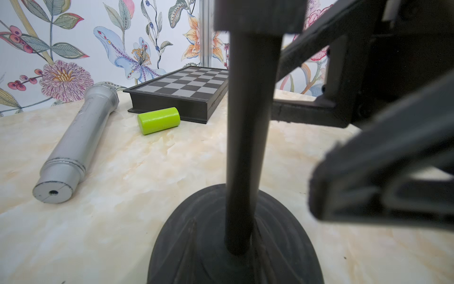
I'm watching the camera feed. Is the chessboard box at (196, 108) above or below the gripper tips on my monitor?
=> above
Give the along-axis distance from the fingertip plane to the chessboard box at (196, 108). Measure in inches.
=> around 8.2 in
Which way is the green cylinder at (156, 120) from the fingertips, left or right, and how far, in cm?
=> 10.0 cm left
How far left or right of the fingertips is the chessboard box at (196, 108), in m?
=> 0.050 m left
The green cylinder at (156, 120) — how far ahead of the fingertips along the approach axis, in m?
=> around 0.159 m
